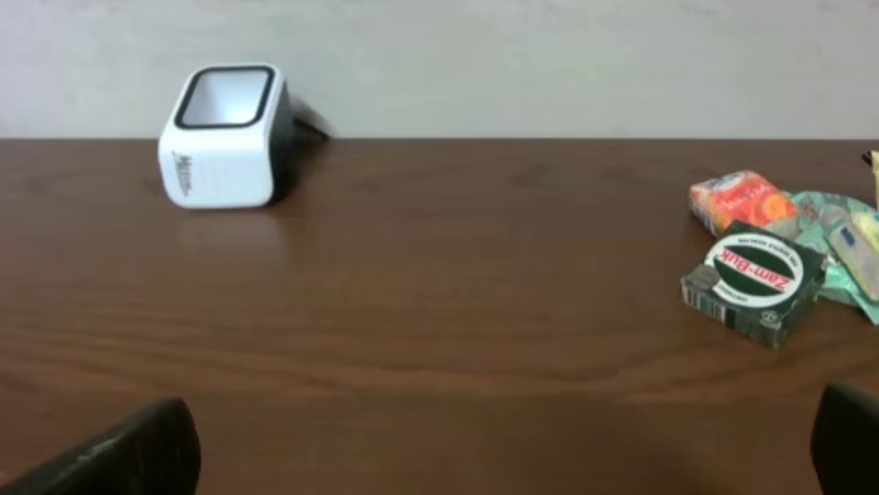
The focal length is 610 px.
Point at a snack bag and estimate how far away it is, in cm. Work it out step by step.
Pixel: (736, 196)
Edges: (690, 202), (794, 205)
Apparent size = √((794 - 690)² + (205 - 202)²) = 104 px
Real size ≈ 7.4 cm
Depth = focal length × real size / apparent size = 610 × 7.4 / 104 = 43.4 cm
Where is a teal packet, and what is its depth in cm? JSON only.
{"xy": [840, 289], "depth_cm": 38.3}
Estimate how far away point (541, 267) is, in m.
0.423
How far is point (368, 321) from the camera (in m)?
0.376
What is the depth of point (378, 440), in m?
0.299
